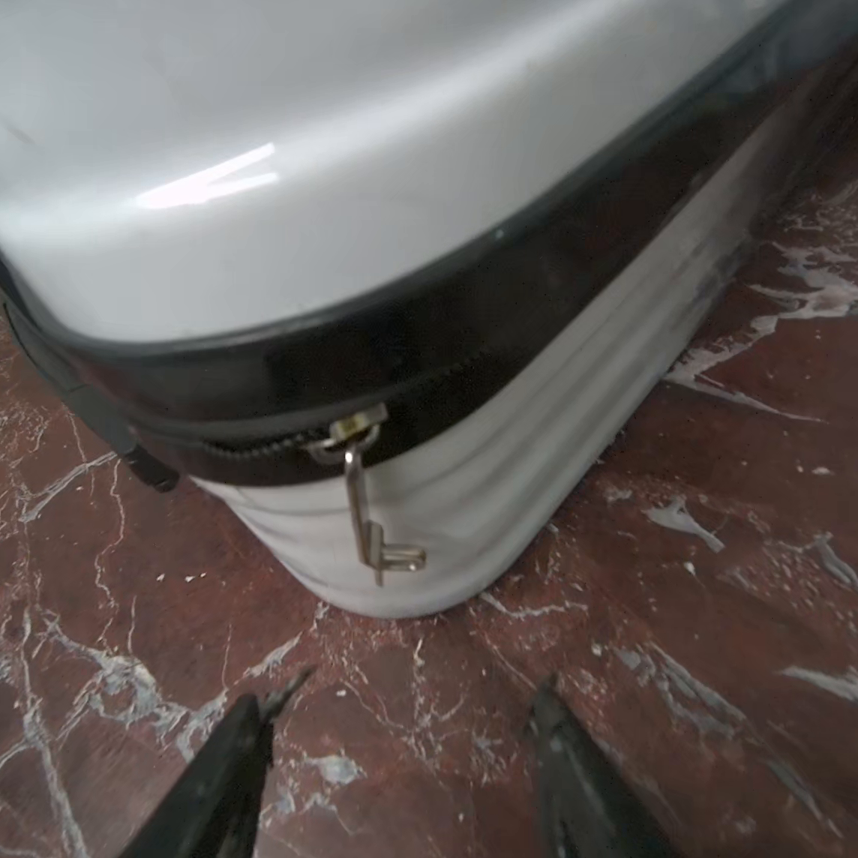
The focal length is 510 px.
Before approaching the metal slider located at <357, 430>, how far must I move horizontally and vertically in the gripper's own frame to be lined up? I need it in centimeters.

left 0.7 cm / up 4.8 cm

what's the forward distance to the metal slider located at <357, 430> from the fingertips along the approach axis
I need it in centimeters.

1.7 cm

